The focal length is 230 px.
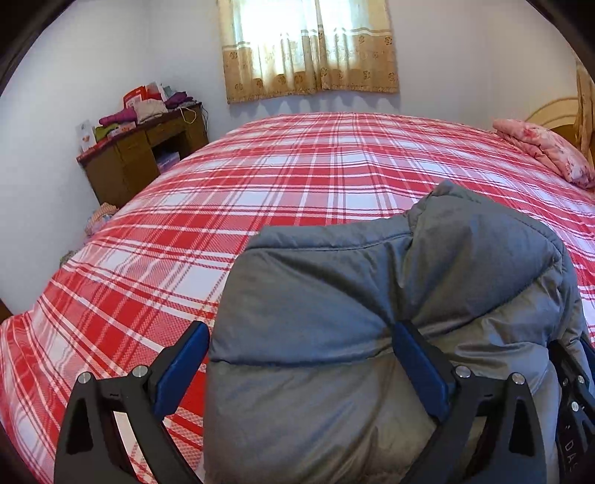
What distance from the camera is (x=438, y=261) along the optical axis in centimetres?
8.6

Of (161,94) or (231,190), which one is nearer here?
(231,190)

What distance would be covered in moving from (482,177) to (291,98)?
6.263ft

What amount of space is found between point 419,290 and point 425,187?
292 mm

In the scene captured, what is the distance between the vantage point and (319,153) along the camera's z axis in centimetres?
45.8

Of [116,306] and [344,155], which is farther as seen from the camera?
[344,155]

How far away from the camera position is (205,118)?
1.89 m

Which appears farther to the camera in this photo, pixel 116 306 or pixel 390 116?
pixel 390 116

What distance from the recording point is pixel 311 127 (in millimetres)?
708

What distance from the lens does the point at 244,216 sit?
0.961 feet

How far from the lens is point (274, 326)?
89mm

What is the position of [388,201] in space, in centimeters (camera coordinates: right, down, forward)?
(11.5, -7.5, 28.3)

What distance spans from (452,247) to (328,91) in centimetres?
210.3

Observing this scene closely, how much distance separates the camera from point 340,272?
0.09 meters

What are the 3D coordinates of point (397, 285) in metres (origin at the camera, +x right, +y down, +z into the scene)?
(0.041, 0.011, 0.092)

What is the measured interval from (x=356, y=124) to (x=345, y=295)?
82.4cm

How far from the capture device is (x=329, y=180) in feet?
1.14
